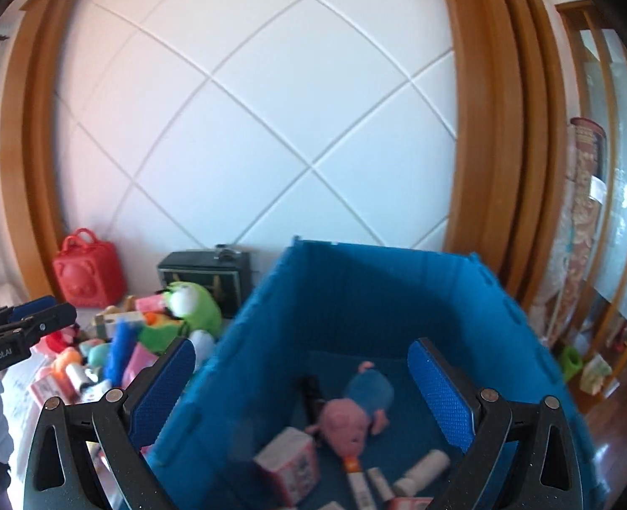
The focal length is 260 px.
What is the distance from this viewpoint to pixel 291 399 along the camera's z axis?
43.4 centimetres

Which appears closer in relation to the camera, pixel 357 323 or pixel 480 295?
pixel 480 295

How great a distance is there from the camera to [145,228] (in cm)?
73.0

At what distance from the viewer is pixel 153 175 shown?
66.6cm

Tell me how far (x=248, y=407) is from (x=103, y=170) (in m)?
0.88

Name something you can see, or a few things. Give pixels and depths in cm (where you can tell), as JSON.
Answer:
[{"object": "bin", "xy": [374, 279], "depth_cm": 52.7}, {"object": "rolled rug", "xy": [584, 212]}, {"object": "pink pig plush", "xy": [345, 422], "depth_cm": 34.3}]

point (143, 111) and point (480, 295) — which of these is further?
point (143, 111)

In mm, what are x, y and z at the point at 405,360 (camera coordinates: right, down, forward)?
(228, 258, 572)

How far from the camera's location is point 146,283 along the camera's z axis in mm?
804

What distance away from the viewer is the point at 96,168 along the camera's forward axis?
62.9 cm

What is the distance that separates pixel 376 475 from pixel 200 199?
789 mm

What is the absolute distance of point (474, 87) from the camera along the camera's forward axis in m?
0.50

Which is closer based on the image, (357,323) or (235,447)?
(235,447)

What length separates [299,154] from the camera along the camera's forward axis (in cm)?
67.6

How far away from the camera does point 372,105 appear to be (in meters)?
0.62

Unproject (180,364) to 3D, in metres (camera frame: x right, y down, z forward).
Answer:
(-0.053, 0.044, 0.087)

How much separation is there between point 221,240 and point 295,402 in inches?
20.41

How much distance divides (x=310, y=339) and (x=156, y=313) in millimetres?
407
